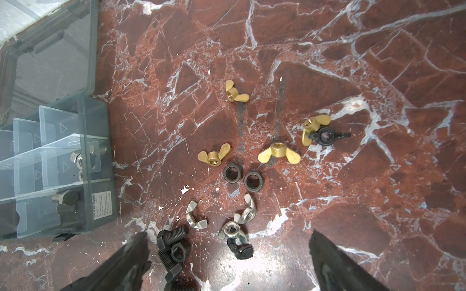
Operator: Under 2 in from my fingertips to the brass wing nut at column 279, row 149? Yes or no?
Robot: No.
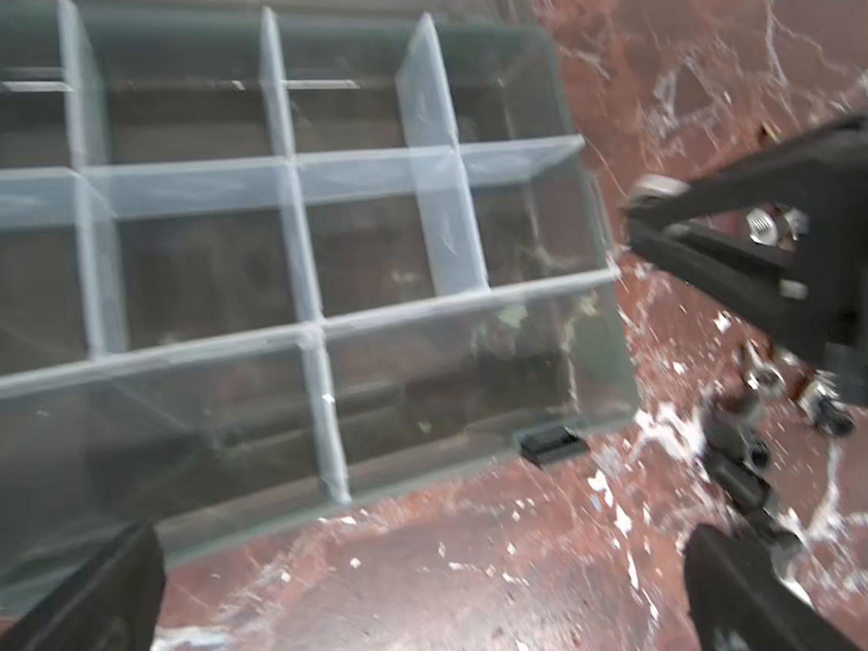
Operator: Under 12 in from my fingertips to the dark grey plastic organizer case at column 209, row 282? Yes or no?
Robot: Yes.
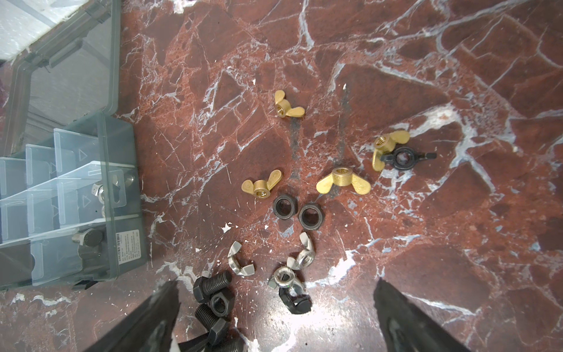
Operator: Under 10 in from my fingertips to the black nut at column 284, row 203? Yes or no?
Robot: Yes.
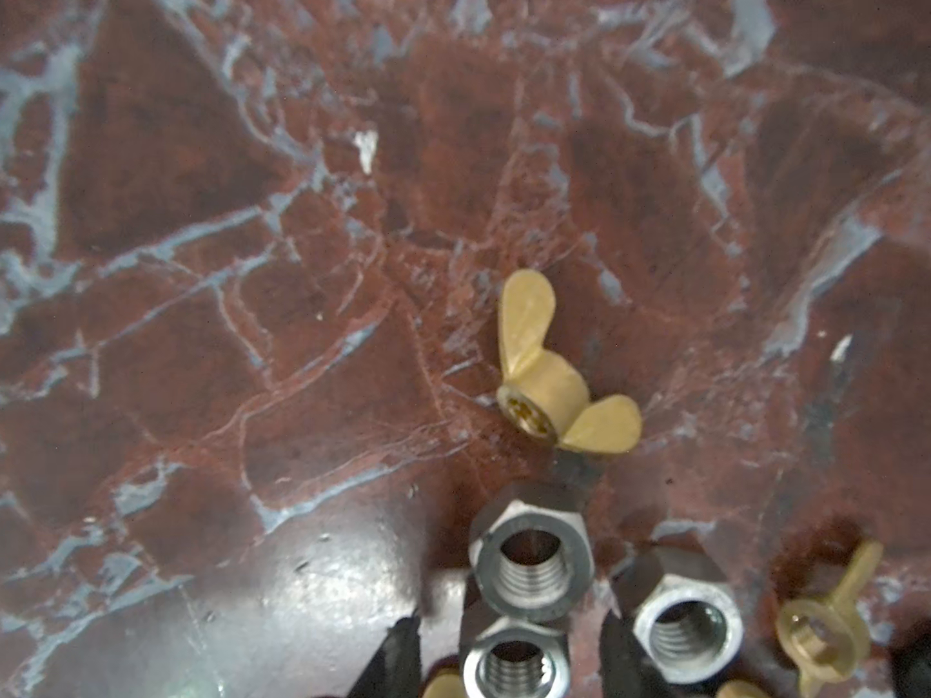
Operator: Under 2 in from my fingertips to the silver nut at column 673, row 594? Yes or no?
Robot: Yes.
